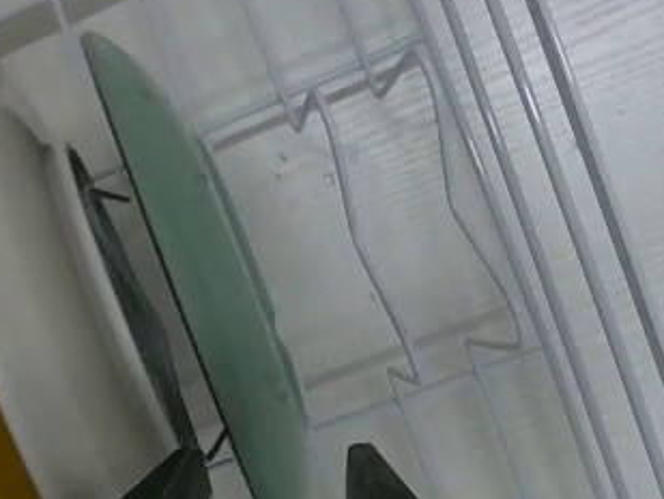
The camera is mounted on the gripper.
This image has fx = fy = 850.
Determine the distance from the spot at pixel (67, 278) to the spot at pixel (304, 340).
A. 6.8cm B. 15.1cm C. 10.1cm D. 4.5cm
B. 15.1cm
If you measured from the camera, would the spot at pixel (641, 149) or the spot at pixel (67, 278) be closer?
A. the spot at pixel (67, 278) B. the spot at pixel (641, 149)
A. the spot at pixel (67, 278)
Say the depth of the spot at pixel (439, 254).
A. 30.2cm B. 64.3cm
A. 30.2cm
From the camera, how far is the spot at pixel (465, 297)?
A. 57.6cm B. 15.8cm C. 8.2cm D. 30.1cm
D. 30.1cm
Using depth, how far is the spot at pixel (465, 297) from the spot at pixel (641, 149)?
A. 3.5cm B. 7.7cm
B. 7.7cm
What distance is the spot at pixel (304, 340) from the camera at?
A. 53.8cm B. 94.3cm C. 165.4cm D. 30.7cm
D. 30.7cm
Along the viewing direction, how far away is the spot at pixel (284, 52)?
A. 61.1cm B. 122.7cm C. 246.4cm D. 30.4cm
D. 30.4cm
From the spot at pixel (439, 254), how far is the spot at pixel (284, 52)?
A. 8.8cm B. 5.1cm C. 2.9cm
A. 8.8cm
